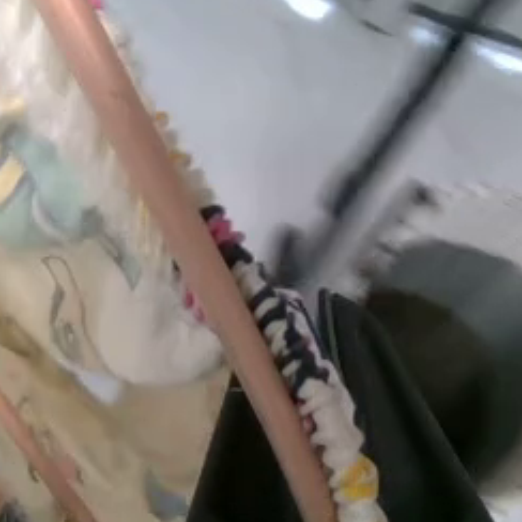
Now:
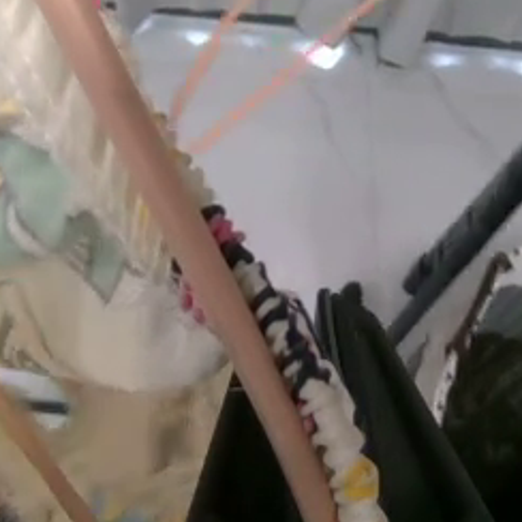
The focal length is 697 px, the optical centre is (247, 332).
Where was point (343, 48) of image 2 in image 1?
[331, 2]
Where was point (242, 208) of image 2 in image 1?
[198, 134]
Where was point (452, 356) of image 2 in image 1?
[356, 273]
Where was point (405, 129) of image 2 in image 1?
[374, 92]
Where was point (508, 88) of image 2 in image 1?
[484, 77]
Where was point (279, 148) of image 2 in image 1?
[246, 85]
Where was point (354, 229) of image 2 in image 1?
[304, 178]
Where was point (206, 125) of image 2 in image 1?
[178, 47]
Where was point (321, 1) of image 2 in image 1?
out of view
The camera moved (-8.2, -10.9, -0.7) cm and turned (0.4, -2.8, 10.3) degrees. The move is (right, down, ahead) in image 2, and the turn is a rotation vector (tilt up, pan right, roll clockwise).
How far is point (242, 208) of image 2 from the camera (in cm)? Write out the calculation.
Same point in image 1: (198, 134)
Lens distortion: small
Without the rotation = (198, 134) rotated by (-0.4, 2.8, -10.3) degrees = (198, 149)
Shift in y = 149 − 208 = -59 px
Pixels from centre = 149 − 332 = -183 px
Depth = (focal length × move down − pixels from centre × move ahead) / shift = (697 × (-10.9) − (-183) × (-0.7)) / (-59) = (-7597.3 − 128.1) / (-59) = -7725.4 / (-59) = 130.9 cm
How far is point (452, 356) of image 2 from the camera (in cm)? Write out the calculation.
Same point in image 1: (356, 273)
Lens distortion: small
Without the rotation = (356, 273) rotated by (-0.4, 2.8, -10.3) degrees = (379, 256)
Shift in y = 256 − 356 = -100 px
Pixels from centre = 256 − 332 = -76 px
Depth = (focal length × move down − pixels from centre × move ahead) / shift = (697 × (-10.9) − (-76) × (-0.7)) / (-100) = (-7597.3 − 53.2) / (-100) = -7650.5 / (-100) = 76.5 cm
